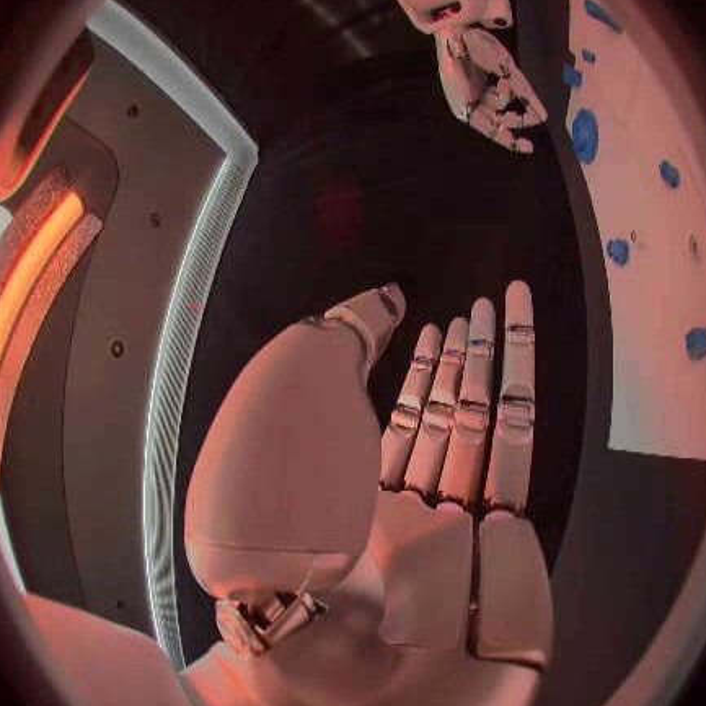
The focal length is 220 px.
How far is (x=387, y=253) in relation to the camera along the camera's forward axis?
671 mm

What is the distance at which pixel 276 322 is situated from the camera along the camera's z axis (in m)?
0.80

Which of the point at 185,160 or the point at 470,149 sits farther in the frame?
the point at 185,160

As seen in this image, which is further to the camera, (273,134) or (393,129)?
(273,134)

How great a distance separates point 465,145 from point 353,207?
480 millimetres

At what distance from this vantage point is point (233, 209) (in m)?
1.17

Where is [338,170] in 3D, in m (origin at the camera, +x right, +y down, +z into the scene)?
(-0.067, -0.653, 0.864)

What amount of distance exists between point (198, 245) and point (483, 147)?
1433mm

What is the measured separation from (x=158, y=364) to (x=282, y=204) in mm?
920

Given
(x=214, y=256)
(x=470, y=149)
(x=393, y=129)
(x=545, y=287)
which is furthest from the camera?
(x=214, y=256)

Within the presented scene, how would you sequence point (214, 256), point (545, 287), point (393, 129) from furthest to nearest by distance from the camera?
point (214, 256) → point (393, 129) → point (545, 287)

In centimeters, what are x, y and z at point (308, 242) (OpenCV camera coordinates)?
(-17.4, -35.2, 82.7)

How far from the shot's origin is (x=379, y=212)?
0.72 meters

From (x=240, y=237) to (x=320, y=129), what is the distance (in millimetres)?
671

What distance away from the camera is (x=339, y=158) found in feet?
2.88

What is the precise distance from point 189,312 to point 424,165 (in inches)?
49.21

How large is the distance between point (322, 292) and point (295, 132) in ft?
3.54

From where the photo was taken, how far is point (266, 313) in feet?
2.74

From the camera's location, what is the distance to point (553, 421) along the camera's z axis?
1.222 ft

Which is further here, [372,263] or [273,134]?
[273,134]

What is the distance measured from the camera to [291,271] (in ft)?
2.73

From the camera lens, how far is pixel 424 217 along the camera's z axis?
0.64 m

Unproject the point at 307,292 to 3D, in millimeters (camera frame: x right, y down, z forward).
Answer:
(-162, -173, 770)
